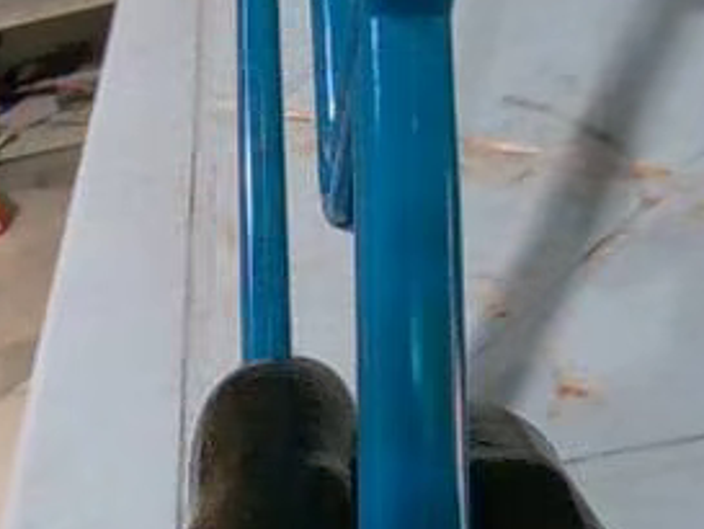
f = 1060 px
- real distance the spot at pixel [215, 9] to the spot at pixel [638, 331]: 15 centimetres.
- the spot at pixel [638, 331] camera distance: 17 centimetres.
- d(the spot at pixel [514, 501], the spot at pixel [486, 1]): 23 centimetres.
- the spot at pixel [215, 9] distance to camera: 27 centimetres.
